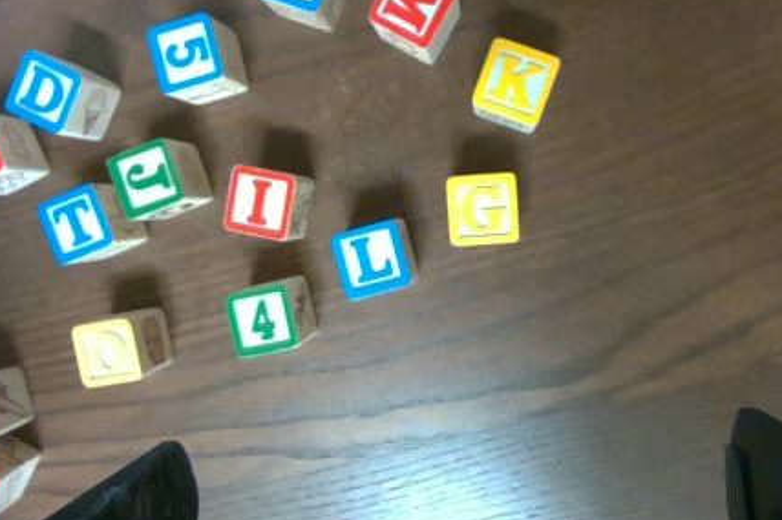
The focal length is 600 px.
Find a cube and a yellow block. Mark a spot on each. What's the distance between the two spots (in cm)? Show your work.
Cube: pixel (64, 97), depth ≈ 27.0 cm
Yellow block: pixel (481, 194), depth ≈ 25.8 cm
Difference in the image plane ≈ 19.6 cm
Depth difference = 27.0 − 25.8 = 1.2 cm
Distance = √(difference in the image plane² + depth difference²) = √(19.6² + 1.2²) = 19.6 cm
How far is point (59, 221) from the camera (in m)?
0.275
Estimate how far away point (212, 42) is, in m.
0.263
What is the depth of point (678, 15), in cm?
27.6
